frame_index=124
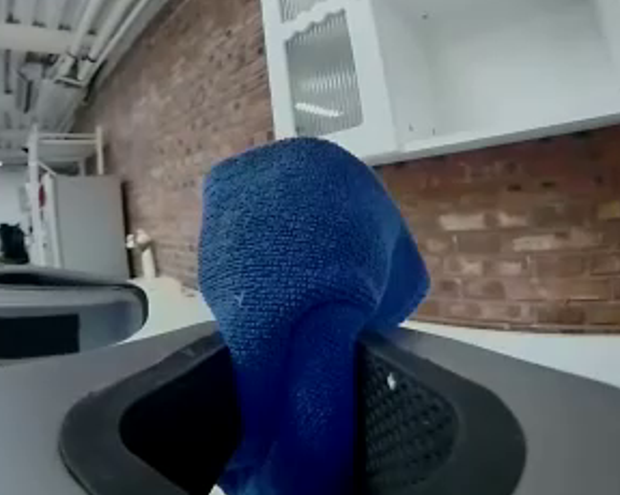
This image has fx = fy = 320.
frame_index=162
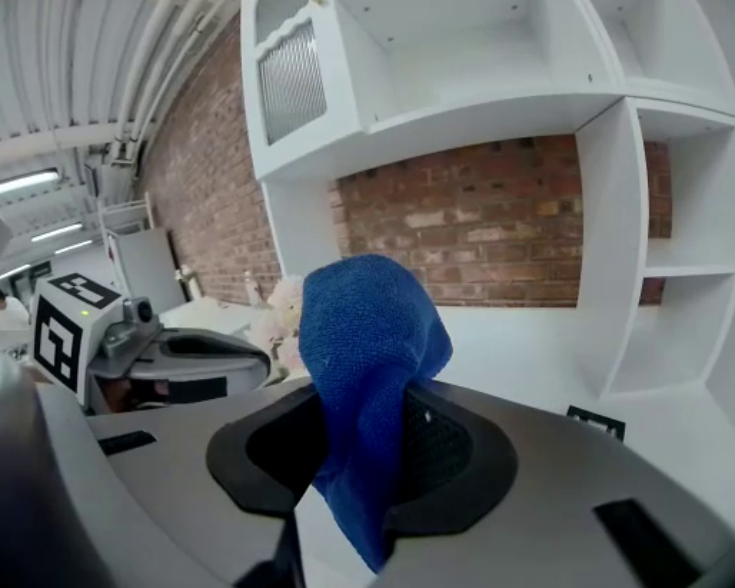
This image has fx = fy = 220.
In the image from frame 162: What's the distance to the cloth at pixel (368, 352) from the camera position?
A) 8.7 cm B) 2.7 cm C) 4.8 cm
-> A
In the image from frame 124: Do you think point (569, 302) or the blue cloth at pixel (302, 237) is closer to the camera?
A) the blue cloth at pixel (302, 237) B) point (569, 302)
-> A
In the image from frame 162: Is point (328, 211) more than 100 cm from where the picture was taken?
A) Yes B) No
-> B
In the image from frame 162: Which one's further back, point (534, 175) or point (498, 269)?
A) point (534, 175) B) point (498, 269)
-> B
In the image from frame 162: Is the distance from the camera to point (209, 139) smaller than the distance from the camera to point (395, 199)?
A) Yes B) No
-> B
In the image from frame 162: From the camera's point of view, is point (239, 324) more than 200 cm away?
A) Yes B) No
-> B
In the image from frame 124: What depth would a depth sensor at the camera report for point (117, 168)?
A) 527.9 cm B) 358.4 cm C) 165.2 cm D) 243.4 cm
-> D
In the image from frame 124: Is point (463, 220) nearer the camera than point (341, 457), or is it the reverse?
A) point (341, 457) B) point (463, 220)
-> A
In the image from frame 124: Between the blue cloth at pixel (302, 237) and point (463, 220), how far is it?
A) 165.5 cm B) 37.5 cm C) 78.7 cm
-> C
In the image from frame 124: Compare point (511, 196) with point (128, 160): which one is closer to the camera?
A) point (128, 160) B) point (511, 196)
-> B
